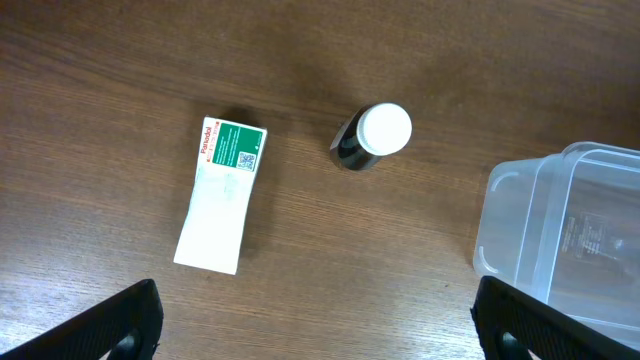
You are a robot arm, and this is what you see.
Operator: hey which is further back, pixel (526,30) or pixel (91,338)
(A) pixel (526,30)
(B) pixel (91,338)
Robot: (A) pixel (526,30)
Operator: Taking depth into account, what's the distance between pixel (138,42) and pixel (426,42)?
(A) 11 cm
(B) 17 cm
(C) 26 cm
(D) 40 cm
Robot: (C) 26 cm
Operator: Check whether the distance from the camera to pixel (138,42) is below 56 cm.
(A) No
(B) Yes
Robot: (B) Yes
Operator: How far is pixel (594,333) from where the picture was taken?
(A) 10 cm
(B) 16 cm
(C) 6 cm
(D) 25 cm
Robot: (C) 6 cm
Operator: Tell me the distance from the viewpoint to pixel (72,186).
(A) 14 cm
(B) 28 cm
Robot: (B) 28 cm
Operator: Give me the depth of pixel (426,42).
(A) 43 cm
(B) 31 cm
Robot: (B) 31 cm
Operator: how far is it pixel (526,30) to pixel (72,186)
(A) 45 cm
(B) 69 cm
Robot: (A) 45 cm
